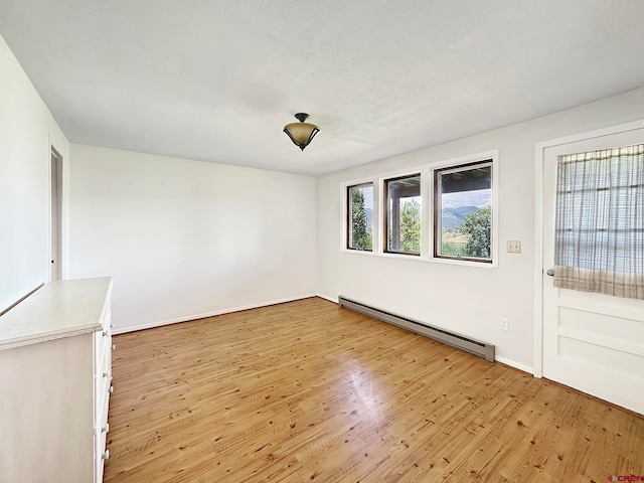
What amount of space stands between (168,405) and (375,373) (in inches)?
70.9

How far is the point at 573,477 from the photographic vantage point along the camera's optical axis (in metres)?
1.53

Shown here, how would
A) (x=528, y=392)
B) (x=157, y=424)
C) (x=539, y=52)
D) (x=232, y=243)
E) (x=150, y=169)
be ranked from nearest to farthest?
(x=539, y=52) < (x=157, y=424) < (x=528, y=392) < (x=150, y=169) < (x=232, y=243)

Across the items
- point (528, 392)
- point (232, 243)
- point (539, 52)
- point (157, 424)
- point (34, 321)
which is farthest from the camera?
point (232, 243)

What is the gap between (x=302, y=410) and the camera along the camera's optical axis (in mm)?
2107

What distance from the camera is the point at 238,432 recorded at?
6.19ft

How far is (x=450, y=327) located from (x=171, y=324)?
3789 millimetres

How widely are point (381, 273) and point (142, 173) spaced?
3.70m

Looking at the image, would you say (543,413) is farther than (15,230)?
Yes

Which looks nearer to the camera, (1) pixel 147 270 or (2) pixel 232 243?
(1) pixel 147 270

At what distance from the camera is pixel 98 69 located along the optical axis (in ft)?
5.90

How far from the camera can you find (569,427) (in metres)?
1.92

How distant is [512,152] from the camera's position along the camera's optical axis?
8.96ft

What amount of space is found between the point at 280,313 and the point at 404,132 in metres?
3.22

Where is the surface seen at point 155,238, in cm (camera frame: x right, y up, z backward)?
(-236, 4, -387)

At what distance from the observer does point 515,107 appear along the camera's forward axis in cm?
234

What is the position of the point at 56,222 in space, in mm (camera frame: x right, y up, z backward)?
(-3007, 211, -3098)

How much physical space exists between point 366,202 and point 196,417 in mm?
3701

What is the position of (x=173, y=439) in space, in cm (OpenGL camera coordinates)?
(-99, -132, -182)

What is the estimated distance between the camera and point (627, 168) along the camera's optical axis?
6.85 ft

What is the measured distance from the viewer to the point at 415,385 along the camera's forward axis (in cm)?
243

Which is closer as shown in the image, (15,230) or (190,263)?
(15,230)

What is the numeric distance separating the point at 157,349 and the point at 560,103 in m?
4.65
